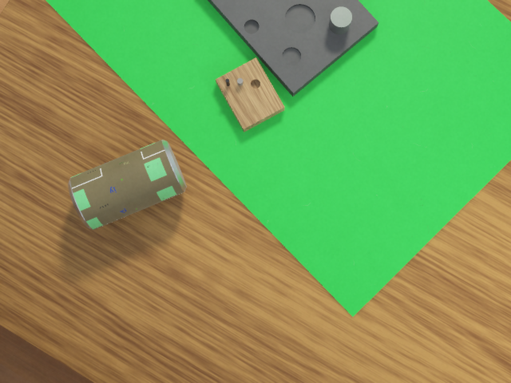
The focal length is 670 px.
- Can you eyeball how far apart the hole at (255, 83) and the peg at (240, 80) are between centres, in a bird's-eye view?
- 18 mm.
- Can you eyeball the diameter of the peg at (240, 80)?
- 7 mm.
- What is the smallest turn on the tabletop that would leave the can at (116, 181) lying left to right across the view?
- 23°.
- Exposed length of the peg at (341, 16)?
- 23 mm.
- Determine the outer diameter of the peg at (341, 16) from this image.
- 26 mm.
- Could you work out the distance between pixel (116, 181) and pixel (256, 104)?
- 192 mm.
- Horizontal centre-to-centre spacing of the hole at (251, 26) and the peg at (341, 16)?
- 107 mm.
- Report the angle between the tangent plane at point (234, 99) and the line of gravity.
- 90°.
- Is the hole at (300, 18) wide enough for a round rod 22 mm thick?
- Yes.
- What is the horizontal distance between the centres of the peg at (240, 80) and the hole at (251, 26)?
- 73 mm.
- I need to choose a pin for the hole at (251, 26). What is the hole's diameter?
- 18 mm.
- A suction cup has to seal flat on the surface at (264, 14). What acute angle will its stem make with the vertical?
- 0°.
